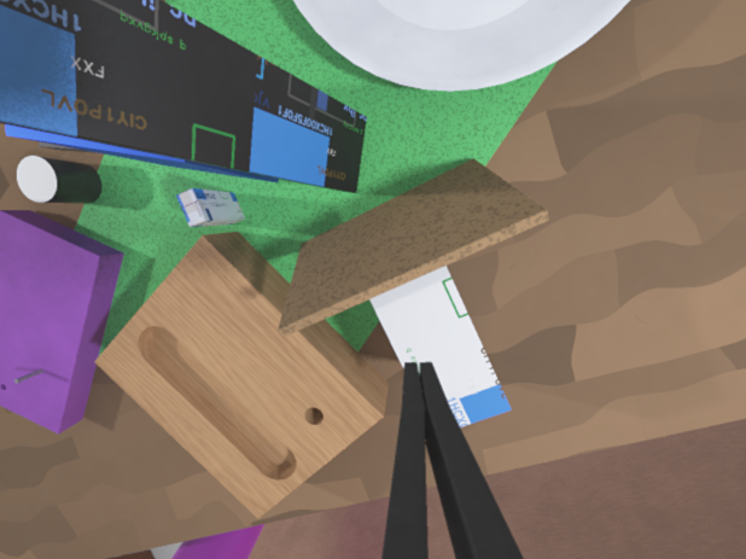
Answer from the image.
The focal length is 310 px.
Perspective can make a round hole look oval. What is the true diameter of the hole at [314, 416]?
1.5 cm.
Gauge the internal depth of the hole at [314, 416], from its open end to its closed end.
1.8 cm.
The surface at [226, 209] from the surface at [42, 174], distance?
15.0 cm.
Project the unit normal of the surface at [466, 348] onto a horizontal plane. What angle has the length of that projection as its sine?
0°.
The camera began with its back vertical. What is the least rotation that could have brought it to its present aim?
76°.
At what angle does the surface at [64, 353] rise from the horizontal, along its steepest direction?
0°.
